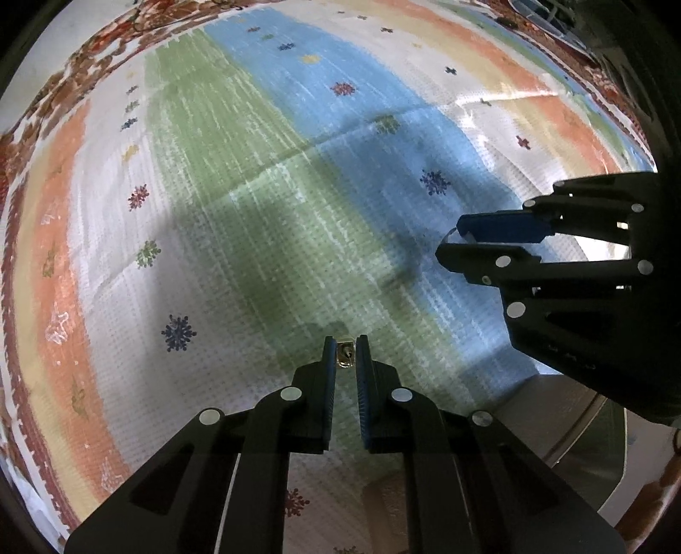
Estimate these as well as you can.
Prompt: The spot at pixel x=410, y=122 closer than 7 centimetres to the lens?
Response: nope

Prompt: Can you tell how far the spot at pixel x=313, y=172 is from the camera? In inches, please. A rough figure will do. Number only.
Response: 6

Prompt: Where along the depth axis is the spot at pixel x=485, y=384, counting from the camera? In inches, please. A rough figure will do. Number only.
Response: 5

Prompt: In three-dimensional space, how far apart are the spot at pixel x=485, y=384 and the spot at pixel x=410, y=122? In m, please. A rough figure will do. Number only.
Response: 0.19

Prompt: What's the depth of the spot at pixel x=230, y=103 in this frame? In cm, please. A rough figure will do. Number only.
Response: 17

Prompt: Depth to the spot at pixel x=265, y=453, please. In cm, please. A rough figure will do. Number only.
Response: 5

